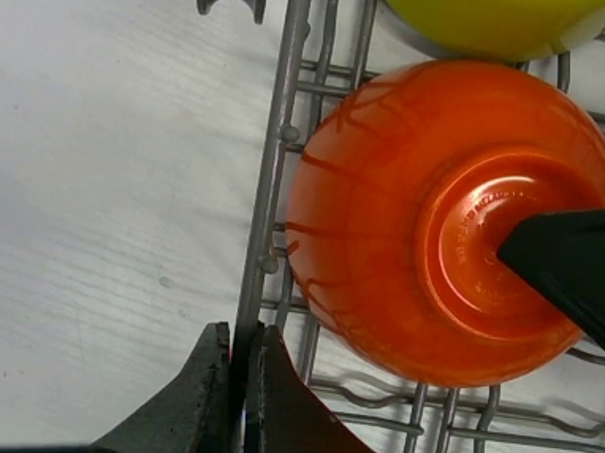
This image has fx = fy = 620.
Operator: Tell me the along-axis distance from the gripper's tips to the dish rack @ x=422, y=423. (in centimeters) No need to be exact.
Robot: ~3 centimeters
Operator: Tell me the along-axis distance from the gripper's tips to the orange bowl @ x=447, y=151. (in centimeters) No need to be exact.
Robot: ~5 centimeters
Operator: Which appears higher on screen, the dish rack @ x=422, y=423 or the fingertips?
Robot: the fingertips
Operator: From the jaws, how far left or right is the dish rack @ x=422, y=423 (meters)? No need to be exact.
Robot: right by 0.06 meters
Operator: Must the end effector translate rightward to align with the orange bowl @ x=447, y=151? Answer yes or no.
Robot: yes
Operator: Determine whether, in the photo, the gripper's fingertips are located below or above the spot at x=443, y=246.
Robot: below
